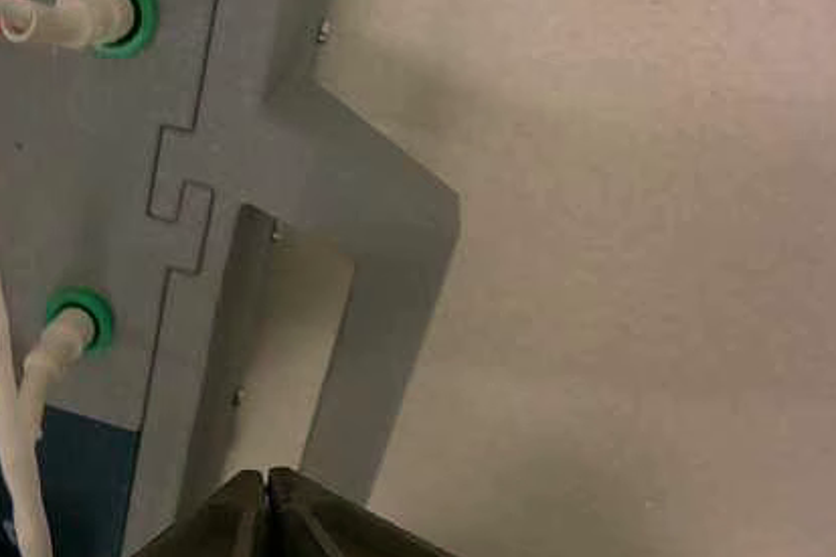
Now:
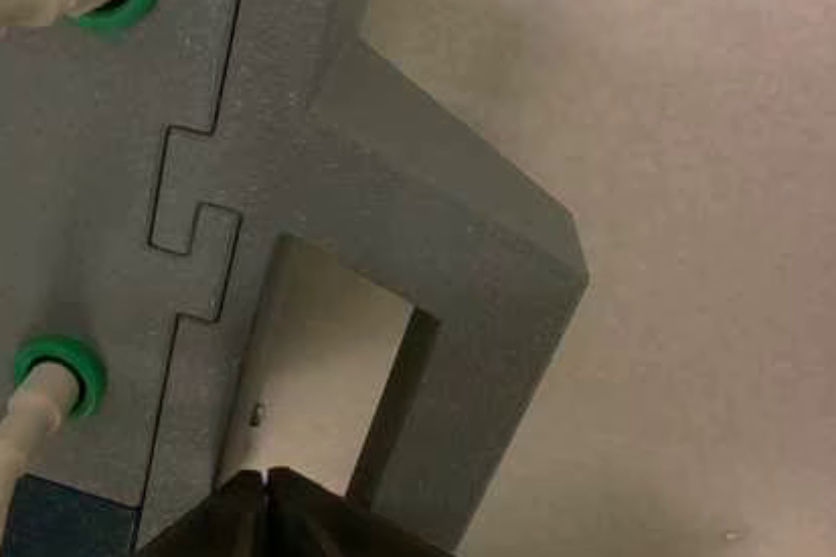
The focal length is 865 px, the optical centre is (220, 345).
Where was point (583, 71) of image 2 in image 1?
[493, 108]
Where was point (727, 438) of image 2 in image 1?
[634, 414]
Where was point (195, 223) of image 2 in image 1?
[181, 197]
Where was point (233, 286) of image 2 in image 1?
[209, 245]
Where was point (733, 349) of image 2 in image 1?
[632, 335]
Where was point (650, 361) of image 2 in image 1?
[565, 348]
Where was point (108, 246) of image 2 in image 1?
[118, 217]
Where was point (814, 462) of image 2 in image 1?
[708, 433]
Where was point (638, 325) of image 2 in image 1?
[553, 316]
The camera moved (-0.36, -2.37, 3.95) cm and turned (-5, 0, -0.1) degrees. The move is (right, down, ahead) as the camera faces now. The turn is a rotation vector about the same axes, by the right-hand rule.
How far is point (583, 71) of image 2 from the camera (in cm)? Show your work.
Same point in image 1: (493, 108)
Lens distortion: small
Corrected for the turn = (493, 108) rotated by (5, 0, 0.1) degrees = (501, 25)
Shift in x = 501 - 583 = -82 px
Pixels from centre = 501 - 220 = 281 px
Depth = (focal length · move right - pixels from centre · move ahead) / shift = (865 · (-0.36) - 281 · 3.95) / (-82) = (-311.4 - 1109.95) / (-82) = -1421.35 / (-82) = 17.3 cm
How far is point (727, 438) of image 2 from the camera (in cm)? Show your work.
Same point in image 1: (634, 414)
Lens distortion: small
Corrected for the turn = (634, 414) rotated by (5, 0, 0.1) degrees = (633, 339)
Shift in y = 339 - 438 = -99 px
Pixels from centre = 339 - 345 = -6 px
Depth = (focal length · move down - pixels from centre · move ahead) / shift = (865 · (-2.37) - (-6) · 3.95) / (-99) = (-2050.05 - (-23.7)) / (-99) = -2026.35 / (-99) = 20.5 cm
